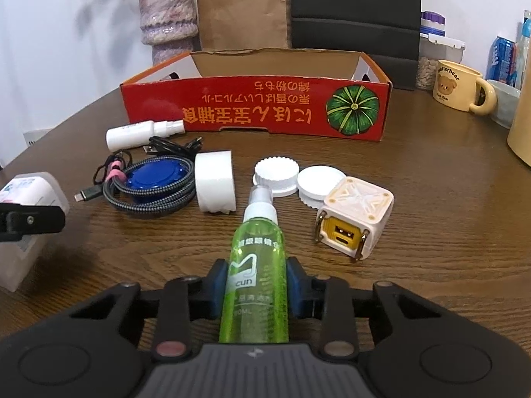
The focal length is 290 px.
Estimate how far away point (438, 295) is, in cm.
14.8
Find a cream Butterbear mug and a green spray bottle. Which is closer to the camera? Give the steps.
Cream Butterbear mug: pixel (457, 89), depth ≈ 39.4 cm
Green spray bottle: pixel (254, 314), depth ≈ 10.2 cm
Depths: 10.2 < 39.4
Closer: green spray bottle
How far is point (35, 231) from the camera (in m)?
0.129
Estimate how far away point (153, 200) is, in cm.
22.6
